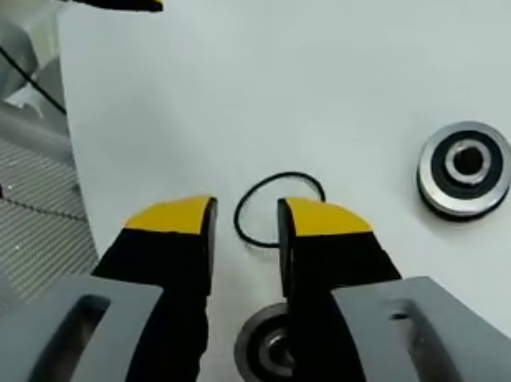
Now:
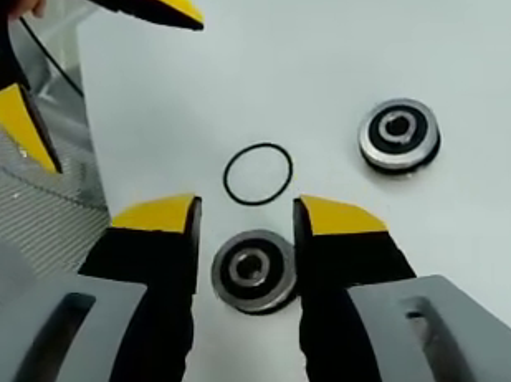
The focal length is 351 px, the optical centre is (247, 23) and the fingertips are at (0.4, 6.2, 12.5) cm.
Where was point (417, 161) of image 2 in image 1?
[486, 206]
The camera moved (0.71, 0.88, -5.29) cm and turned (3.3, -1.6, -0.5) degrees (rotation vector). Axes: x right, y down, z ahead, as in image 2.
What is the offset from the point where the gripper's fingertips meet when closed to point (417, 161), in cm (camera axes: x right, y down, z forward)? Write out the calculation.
Match in image 1: (486, 206)
Lens distortion: too large to triangulate
Depth ≈ 14.3 cm
Right of the camera ≈ 8.1 cm
Down from the camera ≈ 6.5 cm
Offset = (right, down, depth) - fingertips = (8.1, 6.5, 14.3) - (0.4, 6.2, 12.5) = (7.7, 0.3, 1.8) cm
Would closing now pinch that exact spot? no
